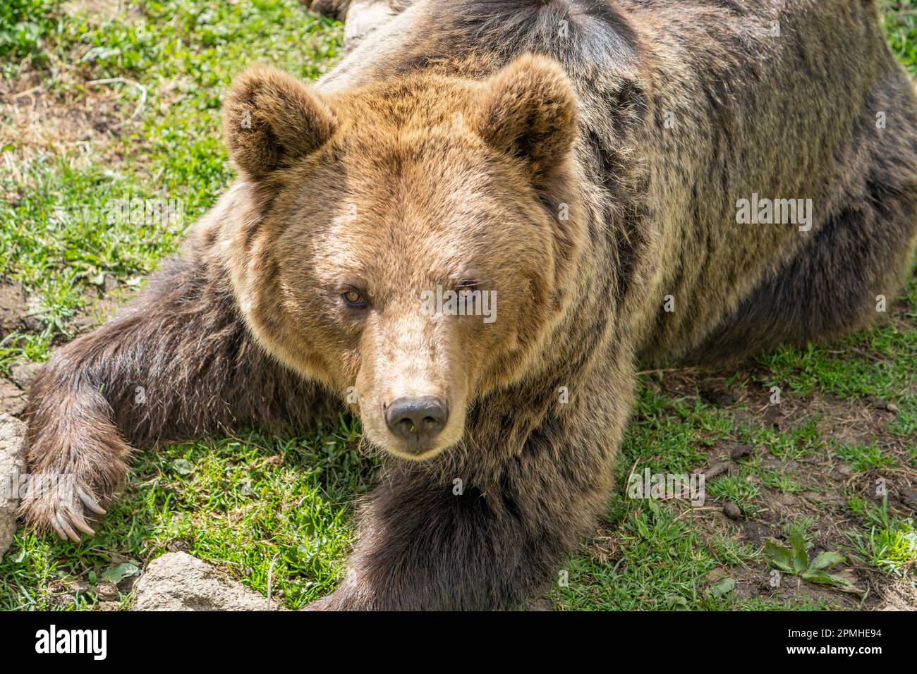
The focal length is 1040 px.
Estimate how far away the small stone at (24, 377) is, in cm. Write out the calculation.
Endpoints: (9, 366), (42, 366)
Actual size ≈ 18.5 cm
Size in pixels = 42 - 9 = 33 px
Distance = focal length * actual size / size in pixels = 1040 * 18.5 / 33 = 583.0 cm
